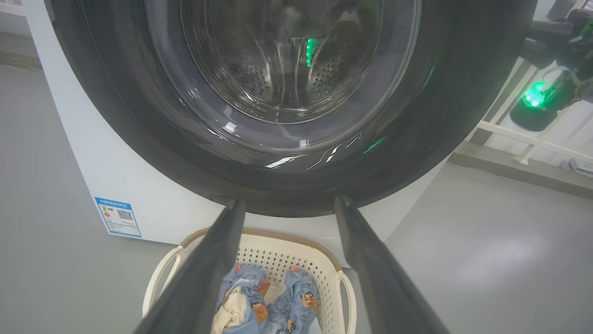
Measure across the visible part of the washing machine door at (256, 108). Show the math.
Actual size ≈ 47.1 cm
Edge pixels: (97, 108), (488, 108)
Size in the image = 488 - 97 = 391 px
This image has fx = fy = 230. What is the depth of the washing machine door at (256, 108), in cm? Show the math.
Depth = focal length · actual size / size in the image = 230 · 47.1 / 391 = 27.7 cm
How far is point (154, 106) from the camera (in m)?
0.290
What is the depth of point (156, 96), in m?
0.287
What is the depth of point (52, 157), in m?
0.628
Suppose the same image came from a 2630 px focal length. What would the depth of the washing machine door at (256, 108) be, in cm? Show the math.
Depth = focal length · actual size / size in the image = 2630 · 47.1 / 391 = 316.8 cm
